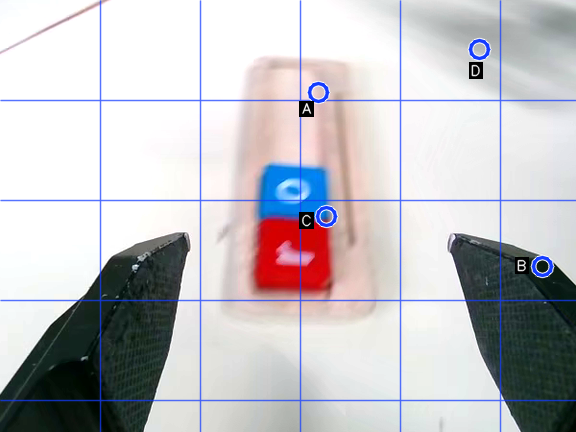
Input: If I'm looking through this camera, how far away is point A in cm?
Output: 20.9 centimetres
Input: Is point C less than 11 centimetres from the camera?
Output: no
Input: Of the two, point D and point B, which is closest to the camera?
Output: point B
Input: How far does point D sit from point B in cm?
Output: 23.2 centimetres
